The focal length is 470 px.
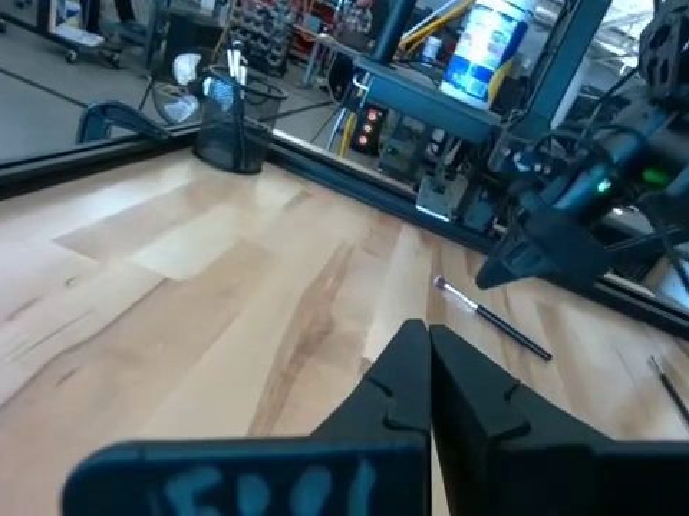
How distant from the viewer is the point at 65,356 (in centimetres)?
24.5

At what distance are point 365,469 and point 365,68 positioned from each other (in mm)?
958

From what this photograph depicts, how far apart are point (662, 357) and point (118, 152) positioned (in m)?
0.629

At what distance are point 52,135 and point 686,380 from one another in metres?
2.827

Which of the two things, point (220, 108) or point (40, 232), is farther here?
point (220, 108)

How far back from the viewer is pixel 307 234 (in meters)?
0.471

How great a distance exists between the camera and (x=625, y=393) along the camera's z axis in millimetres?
406

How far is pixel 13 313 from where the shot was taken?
0.259 m

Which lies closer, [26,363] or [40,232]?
[26,363]

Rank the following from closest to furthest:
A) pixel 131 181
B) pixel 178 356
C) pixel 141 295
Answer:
pixel 178 356 < pixel 141 295 < pixel 131 181

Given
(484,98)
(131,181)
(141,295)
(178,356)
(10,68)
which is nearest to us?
(178,356)

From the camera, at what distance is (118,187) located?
1.377ft

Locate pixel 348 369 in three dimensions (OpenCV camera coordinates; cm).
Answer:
(0.3, 7.4, 30.9)

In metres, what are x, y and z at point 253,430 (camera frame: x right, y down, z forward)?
(-0.046, 0.088, 0.241)

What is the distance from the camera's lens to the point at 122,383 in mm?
241

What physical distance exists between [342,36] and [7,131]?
12.813ft

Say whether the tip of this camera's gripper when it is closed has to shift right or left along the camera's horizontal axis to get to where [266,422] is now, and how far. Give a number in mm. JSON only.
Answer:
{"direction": "left", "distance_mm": 61}

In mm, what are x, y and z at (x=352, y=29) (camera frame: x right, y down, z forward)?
(102, -2607, 5313)

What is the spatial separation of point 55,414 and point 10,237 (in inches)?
5.97

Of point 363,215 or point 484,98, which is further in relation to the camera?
point 484,98

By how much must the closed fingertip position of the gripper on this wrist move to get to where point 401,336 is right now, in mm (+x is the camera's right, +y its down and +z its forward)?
(-9, -4, -11)

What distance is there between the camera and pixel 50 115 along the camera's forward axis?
2695 mm

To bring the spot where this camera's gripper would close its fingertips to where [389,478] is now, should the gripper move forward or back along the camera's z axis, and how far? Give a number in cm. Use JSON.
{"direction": "back", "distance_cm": 7.2}

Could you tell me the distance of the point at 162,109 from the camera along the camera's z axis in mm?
3102

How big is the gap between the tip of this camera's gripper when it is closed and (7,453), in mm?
184

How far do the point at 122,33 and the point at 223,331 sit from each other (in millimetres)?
4639

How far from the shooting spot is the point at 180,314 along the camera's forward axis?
301 millimetres
